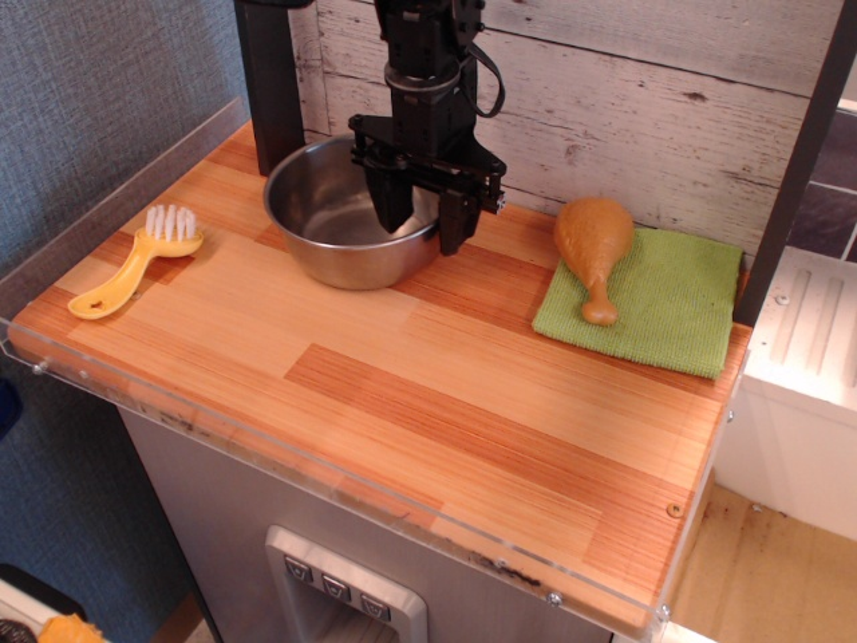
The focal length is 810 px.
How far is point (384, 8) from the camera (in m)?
0.407
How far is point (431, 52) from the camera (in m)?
0.402
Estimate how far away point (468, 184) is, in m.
0.450
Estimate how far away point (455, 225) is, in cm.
46.4
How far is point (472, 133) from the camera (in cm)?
46.2
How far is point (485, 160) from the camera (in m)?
0.445
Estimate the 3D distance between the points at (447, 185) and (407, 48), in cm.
8.3
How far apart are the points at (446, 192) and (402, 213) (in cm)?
6.2
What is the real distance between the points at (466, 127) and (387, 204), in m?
0.067
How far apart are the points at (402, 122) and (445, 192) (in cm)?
4.5
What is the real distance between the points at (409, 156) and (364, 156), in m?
0.044
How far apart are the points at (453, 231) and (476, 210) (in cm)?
2.3
